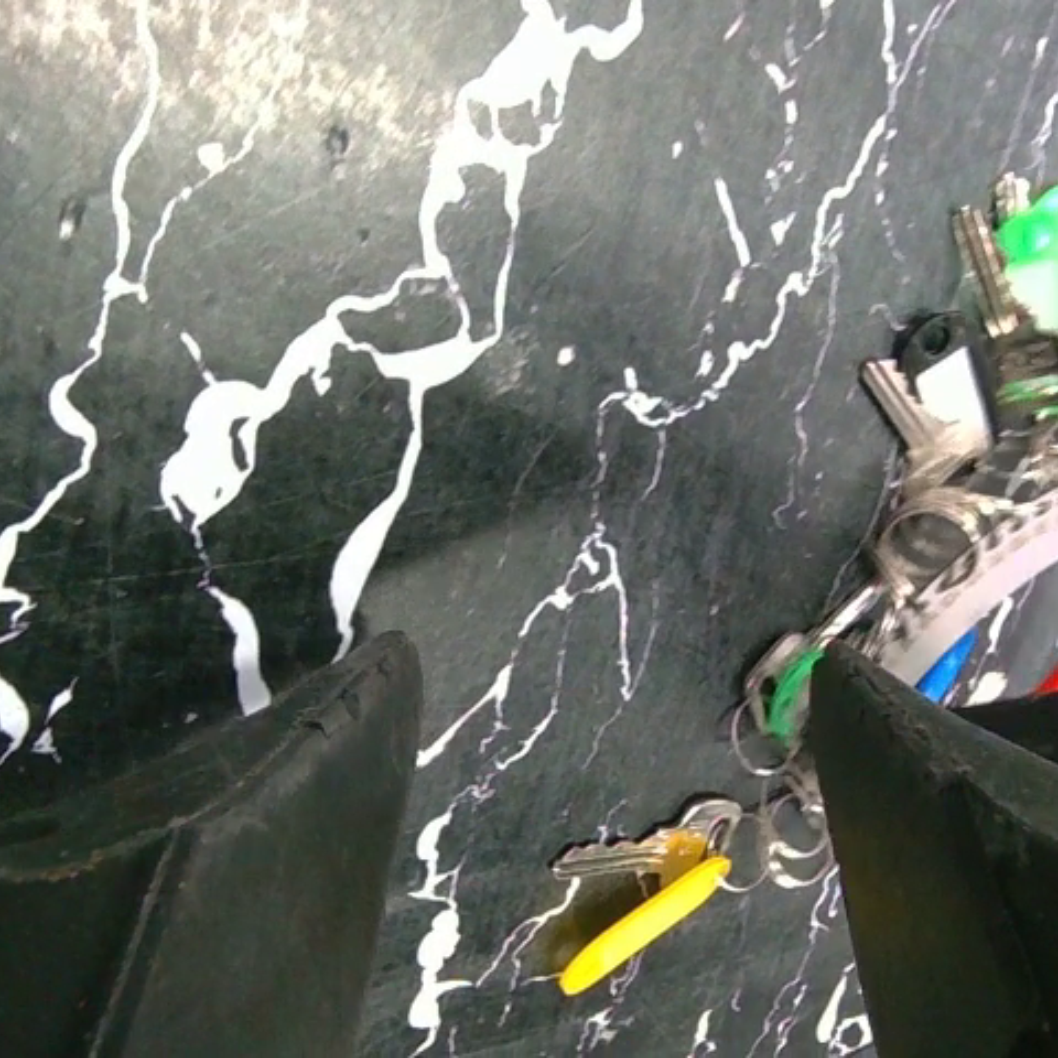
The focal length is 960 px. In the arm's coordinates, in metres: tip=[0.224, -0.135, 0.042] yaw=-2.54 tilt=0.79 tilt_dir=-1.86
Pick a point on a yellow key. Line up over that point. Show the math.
Yellow key: at (686, 893)
Spot straight below the gripper: (514, 586)
Error right in the picture ≈ 0.037 m
Error up in the picture ≈ -0.089 m
Picture right, in the arm's axes = (cos(yaw), sin(yaw)) = (cos(-2.54), sin(-2.54)) = (-0.824, -0.566)
Picture up, in the arm's axes = (-sin(yaw), cos(yaw)) = (0.566, -0.824)
Move = error right * picture right + error up * picture up = 0.037 * (-0.824, -0.566) + (-0.089) * (0.566, -0.824) = (-0.081, 0.052) m
New position = tip + move = (0.224, -0.135) + (-0.081, 0.052) = (0.143, -0.083) m
Distance to move = sqrt((-0.081)^2 + 0.052^2) = 0.096 m
Already lined up (within 0.02 m)? 0.096 >= 0.02, so no
